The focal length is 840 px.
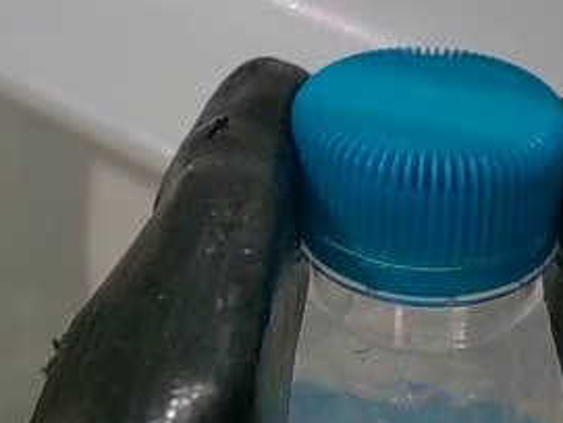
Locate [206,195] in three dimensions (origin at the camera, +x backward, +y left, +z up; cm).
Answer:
(-7.1, 0.6, 0.1)

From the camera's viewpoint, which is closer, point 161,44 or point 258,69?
point 258,69

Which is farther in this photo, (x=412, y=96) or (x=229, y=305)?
(x=412, y=96)

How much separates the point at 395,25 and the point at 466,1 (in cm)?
2.1

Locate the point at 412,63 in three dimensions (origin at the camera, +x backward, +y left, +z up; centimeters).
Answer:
(-9.5, -1.5, 1.7)

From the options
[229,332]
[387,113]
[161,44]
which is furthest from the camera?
[161,44]

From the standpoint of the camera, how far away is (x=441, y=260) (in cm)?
8.0

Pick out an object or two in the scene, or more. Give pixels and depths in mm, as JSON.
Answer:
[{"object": "bottle", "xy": [426, 173], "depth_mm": 76}]

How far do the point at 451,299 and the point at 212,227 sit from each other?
28mm

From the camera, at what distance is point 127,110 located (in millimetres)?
181

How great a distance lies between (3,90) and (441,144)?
135 millimetres

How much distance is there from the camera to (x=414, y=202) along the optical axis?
7.7 cm

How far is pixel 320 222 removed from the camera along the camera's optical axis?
0.083 m

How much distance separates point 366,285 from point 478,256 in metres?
0.012

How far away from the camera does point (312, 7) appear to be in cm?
20.8

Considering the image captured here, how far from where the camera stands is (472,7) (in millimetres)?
183

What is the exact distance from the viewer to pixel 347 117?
3.29 inches

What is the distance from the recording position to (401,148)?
0.077m
